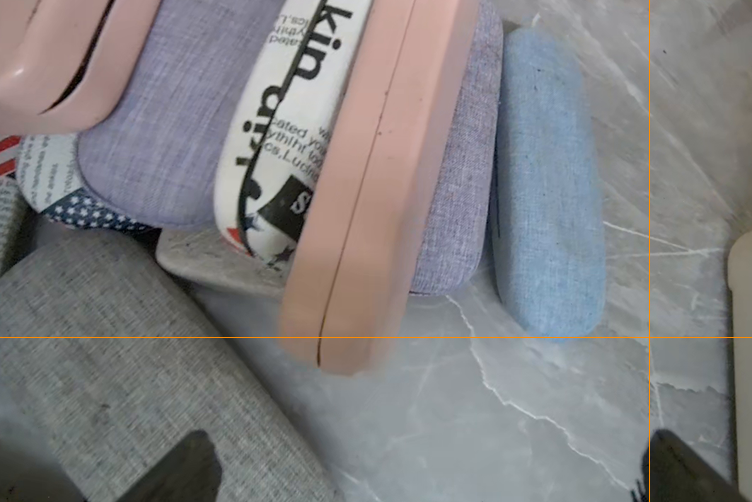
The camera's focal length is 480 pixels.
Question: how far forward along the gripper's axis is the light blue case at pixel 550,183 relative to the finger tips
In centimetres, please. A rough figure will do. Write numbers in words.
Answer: Fifteen centimetres.

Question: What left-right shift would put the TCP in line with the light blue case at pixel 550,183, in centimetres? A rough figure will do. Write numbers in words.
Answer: Right: six centimetres.

